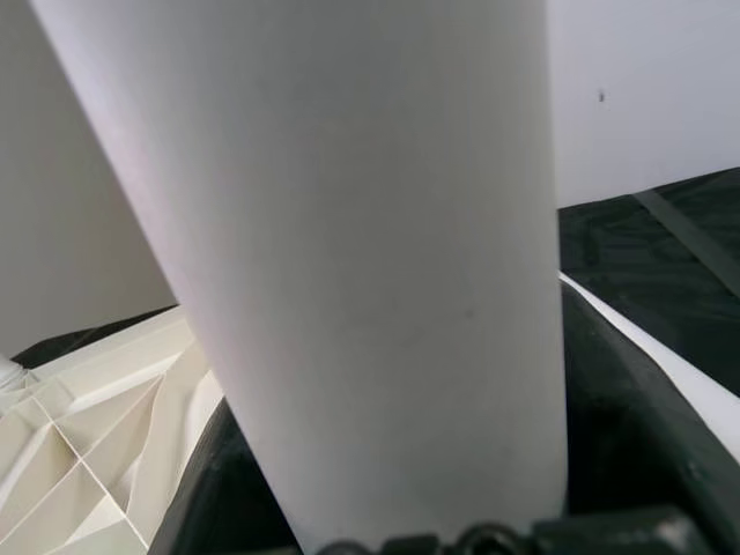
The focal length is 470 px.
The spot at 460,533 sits 0.061m from the camera.
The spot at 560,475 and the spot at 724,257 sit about 0.426m from each other.
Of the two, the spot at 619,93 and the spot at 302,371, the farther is the spot at 619,93.
